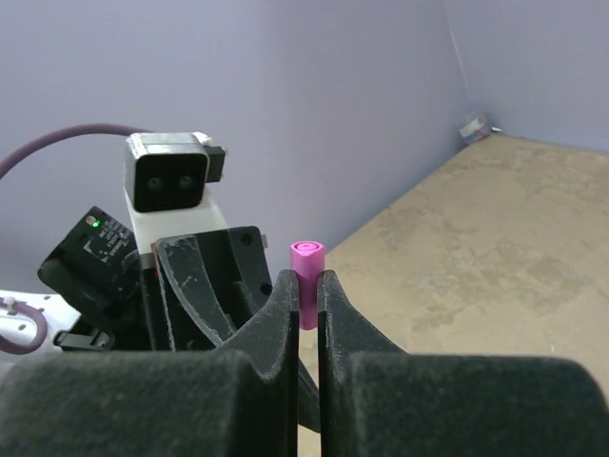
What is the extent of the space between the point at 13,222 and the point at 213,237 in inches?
20.91

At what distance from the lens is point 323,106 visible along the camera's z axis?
0.743 metres

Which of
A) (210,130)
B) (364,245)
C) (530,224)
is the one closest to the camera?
(530,224)

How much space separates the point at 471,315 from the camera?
52.6 centimetres

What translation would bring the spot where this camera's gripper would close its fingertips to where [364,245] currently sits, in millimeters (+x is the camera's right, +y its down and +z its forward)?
(109, 13, 606)

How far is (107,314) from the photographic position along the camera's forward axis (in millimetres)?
296

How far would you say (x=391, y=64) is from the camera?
2.516ft

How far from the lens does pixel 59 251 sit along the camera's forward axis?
0.274 m

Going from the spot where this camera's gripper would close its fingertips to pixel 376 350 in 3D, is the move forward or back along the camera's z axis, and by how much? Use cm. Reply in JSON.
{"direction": "back", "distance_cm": 7.1}

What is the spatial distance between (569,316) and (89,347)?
1.610ft

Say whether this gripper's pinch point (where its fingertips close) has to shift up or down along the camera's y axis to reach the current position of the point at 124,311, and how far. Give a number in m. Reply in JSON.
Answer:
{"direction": "down", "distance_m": 0.043}

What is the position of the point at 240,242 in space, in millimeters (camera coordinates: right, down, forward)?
(-38, 8, 245)

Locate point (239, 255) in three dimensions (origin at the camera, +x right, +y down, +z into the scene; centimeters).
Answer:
(-3.8, 1.6, 24.1)

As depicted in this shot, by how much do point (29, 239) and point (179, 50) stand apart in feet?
1.203

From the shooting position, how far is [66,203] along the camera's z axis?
0.634 m

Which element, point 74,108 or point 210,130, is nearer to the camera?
point 74,108

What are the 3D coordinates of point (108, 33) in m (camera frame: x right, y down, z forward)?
(-0.277, -0.276, 0.587)

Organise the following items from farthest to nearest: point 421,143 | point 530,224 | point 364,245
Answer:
point 421,143 > point 364,245 > point 530,224

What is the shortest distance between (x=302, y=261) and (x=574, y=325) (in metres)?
0.445

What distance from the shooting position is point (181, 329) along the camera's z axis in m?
0.223

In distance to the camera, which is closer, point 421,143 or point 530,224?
point 530,224

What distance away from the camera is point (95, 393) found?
0.033 meters

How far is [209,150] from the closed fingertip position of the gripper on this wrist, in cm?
13.4

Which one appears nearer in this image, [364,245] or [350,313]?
[350,313]

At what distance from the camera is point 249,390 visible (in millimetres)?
40

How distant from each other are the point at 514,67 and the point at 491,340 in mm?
495

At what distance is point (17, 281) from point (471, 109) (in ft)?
2.948
